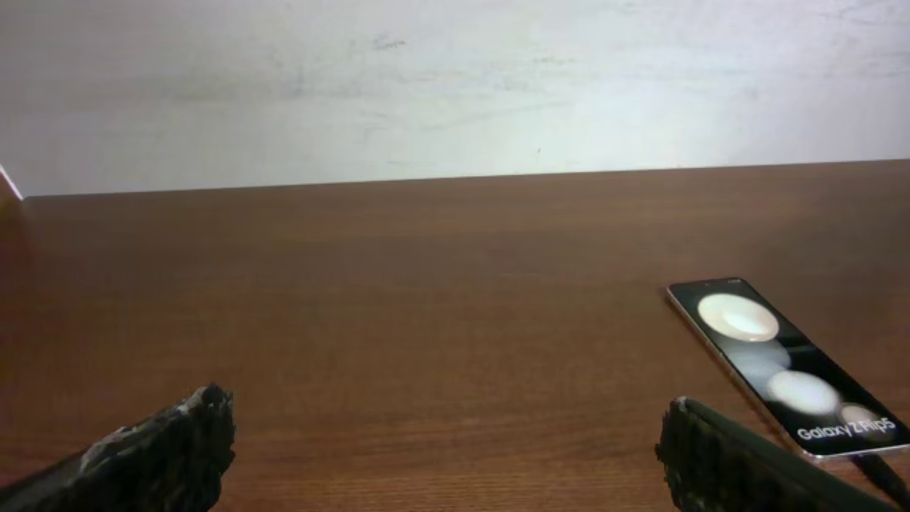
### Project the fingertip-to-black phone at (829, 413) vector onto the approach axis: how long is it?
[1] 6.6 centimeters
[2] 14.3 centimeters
[2] 14.3 centimeters

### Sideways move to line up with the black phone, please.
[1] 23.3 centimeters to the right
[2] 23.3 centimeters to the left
[1] 23.3 centimeters to the right

